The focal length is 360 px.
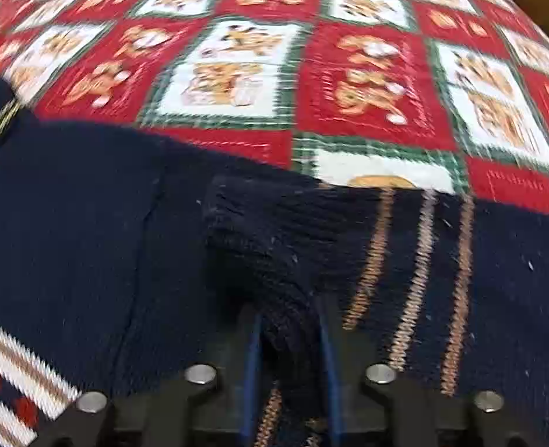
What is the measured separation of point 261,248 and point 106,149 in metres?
0.11

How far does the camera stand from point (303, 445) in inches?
3.94

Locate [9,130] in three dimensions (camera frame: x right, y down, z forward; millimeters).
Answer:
(-180, -61, 187)

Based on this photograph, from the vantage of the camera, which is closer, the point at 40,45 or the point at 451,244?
the point at 451,244

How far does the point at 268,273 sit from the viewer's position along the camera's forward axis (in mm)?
120

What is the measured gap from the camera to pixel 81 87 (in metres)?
0.23

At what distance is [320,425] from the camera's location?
0.340ft

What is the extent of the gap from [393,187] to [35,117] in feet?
0.80

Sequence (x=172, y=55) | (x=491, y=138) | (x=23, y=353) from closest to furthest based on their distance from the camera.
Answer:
(x=23, y=353)
(x=491, y=138)
(x=172, y=55)

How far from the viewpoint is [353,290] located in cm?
13.3

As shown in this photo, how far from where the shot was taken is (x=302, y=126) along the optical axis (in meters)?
0.20

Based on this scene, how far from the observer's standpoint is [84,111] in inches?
8.35

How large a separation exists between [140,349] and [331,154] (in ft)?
0.43

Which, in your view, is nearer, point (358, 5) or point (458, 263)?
point (458, 263)

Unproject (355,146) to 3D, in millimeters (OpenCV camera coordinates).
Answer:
(43, -41, 186)

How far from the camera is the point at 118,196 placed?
0.16m

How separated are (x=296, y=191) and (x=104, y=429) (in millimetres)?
116
